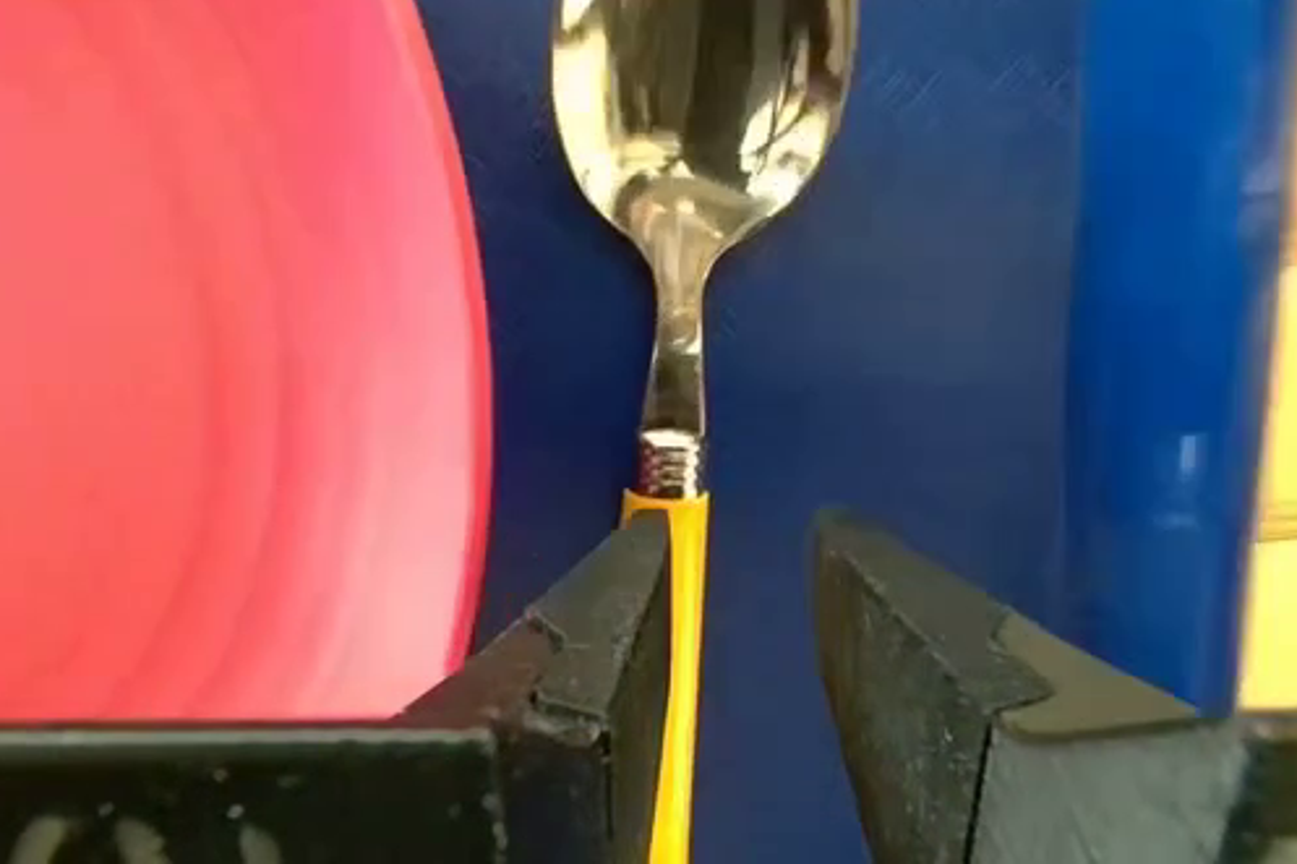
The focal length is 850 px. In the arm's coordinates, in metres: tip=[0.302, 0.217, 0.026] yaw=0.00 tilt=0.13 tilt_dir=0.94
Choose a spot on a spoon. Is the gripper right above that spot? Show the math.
Spoon: pixel (705, 82)
Spot straight below the gripper: (718, 464)
Gap right in the picture ~ -0.004 m
Gap up in the picture ~ 0.058 m
Picture right, in the arm's axes = (cos(yaw), sin(yaw)) = (cos(0.00), sin(0.00)) = (1.000, 0.000)
Picture up, in the arm's axes = (-sin(yaw), cos(yaw)) = (0.000, 1.000)
Move = gap right * picture right + gap up * picture up = -0.004 * (1.000, 0.000) + 0.058 * (0.000, 1.000) = (-0.004, 0.058) m
New position = tip + move = (0.302, 0.217) + (-0.004, 0.058) = (0.298, 0.275) m
Length of the move = sqrt((-0.004)**2 + 0.058**2) = 0.058 m
Lined up (within 0.02 m)? 0.058 >= 0.02, so no
